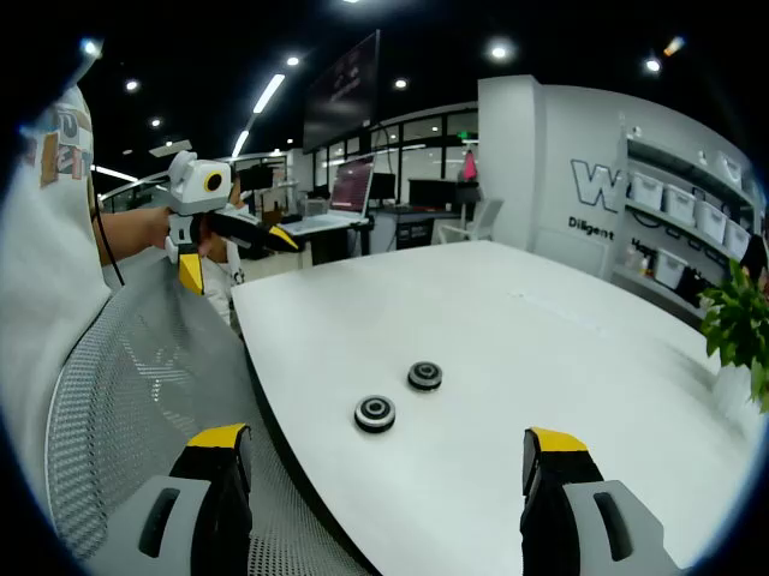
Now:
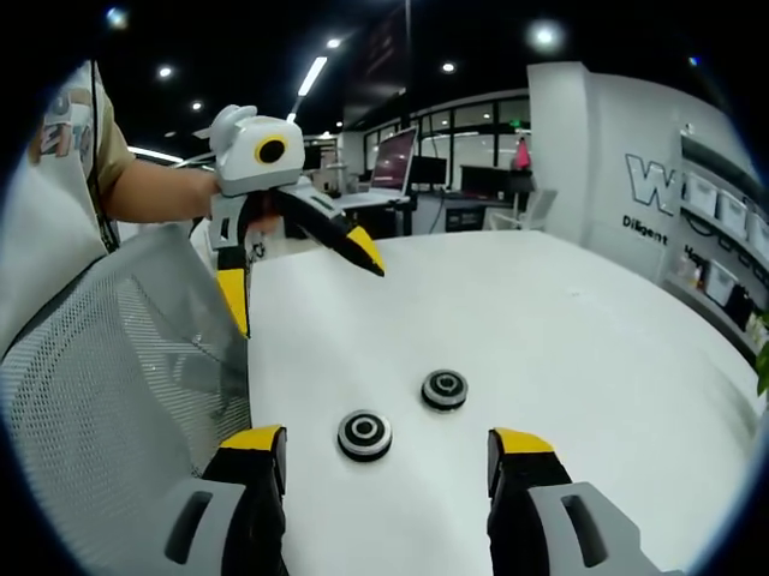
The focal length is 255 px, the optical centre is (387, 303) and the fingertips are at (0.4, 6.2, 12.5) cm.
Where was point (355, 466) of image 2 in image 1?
[369, 437]
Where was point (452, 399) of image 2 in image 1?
[431, 381]
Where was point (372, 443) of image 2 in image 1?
[382, 417]
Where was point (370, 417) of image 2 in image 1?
[379, 399]
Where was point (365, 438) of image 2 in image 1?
[377, 414]
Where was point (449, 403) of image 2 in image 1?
[430, 384]
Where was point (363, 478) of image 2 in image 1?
[378, 446]
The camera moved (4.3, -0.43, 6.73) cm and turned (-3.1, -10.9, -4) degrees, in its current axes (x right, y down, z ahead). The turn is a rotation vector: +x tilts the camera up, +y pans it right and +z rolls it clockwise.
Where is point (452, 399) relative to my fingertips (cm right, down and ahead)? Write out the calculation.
Same point in image 1: (431, 381)
Lens distortion: small
Corrected for the turn = (431, 381) rotated by (3.1, 10.9, 4) degrees = (477, 374)
Parallax in x = 477 - 452 = 25 px
Pixels from centre = 477 - 387 = 90 px
Depth = (focal length * move right - pixels from centre * move ahead) / parallax = (255 * 4.3 - 90 * 6.73) / 25 = (1096.5 - 605.7) / 25 = 490.8 / 25 = 19.6 cm
Right of the camera ~ 5.3 cm
Down from the camera ~ 7.9 cm
Offset = (right, down, depth) - fingertips = (5.3, 7.9, 19.6) - (0.4, 6.2, 12.5) = (4.9, 1.7, 7.1) cm
Is that point where the fingertips would close? no
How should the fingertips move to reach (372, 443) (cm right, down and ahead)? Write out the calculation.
Same point in image 1: (382, 417)
Lens distortion: large, but it has little effect on this depth
Corrected for the turn = (382, 417) rotated by (3.1, 10.9, 4) degrees = (423, 403)
Parallax in x = 423 - 372 = 51 px
Pixels from centre = 423 - 387 = 36 px
Depth = (focal length * move right - pixels from centre * move ahead) / parallax = (255 * 4.3 - 36 * 6.73) / 51 = (1096.5 - 242.28) / 51 = 854.22 / 51 = 16.7 cm
Right of the camera ~ -1.2 cm
Down from the camera ~ 10.2 cm
Offset = (right, down, depth) - fingertips = (-1.2, 10.2, 16.7) - (0.4, 6.2, 12.5) = (-1.6, 4.0, 4.2) cm
Is that point where the fingertips would close? no
